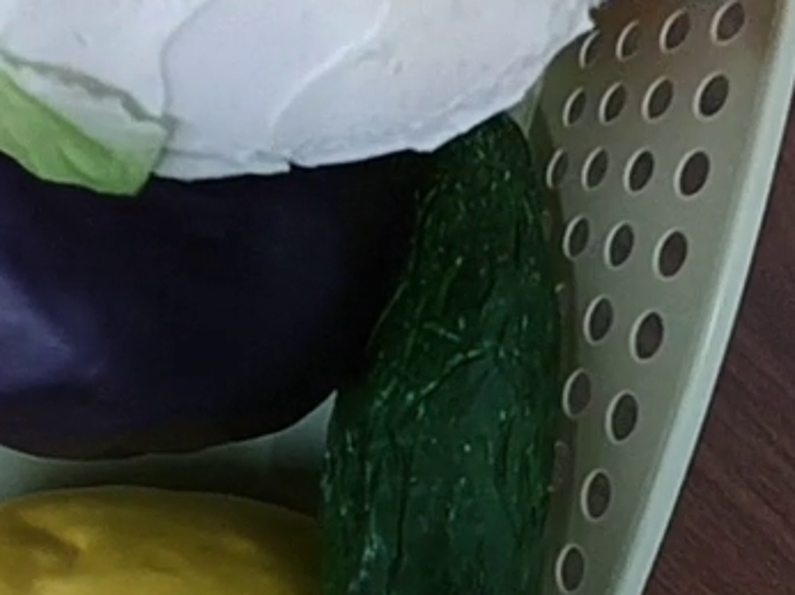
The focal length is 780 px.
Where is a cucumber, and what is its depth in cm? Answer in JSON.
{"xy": [440, 446], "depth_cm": 12.8}
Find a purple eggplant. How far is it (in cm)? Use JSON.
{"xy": [51, 320], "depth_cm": 9.7}
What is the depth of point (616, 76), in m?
0.155
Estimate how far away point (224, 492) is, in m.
0.180
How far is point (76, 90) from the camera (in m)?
0.065
